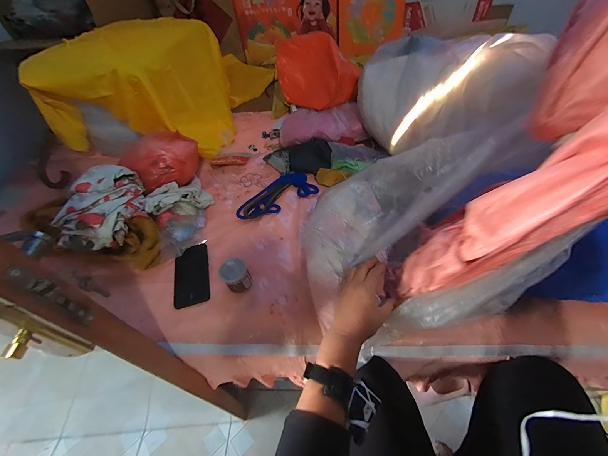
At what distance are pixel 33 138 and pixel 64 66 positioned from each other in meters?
0.41

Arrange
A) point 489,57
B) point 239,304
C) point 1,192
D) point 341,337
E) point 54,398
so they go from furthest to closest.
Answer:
point 54,398 → point 1,192 → point 489,57 → point 239,304 → point 341,337

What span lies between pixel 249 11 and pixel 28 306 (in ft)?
4.64

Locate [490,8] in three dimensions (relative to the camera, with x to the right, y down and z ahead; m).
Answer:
(0.856, -1.006, 1.273)

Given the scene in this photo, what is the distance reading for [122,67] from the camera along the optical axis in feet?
2.30

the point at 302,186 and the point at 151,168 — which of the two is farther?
the point at 302,186

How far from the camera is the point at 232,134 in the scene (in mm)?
942

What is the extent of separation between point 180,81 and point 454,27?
138.4 centimetres

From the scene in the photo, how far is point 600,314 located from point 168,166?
92.4 centimetres

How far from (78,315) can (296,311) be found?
1.142 ft

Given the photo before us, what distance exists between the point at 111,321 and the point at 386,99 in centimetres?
74.9

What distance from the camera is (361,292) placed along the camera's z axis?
0.42m

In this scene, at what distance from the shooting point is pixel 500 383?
0.48 meters

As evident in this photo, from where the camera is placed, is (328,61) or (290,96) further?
(290,96)

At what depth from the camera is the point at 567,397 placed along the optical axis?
446 mm

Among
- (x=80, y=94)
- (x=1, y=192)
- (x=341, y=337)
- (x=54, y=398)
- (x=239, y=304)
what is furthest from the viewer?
(x=54, y=398)

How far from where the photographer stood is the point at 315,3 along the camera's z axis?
3.965 feet

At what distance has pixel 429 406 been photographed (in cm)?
88.8

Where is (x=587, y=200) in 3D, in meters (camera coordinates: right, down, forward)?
(0.267, -0.026, 0.261)

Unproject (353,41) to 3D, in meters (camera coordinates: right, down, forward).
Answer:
(0.239, -0.909, 1.352)

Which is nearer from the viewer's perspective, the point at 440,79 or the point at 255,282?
the point at 255,282

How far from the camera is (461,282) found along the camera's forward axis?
15.06 inches

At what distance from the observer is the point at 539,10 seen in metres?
1.15
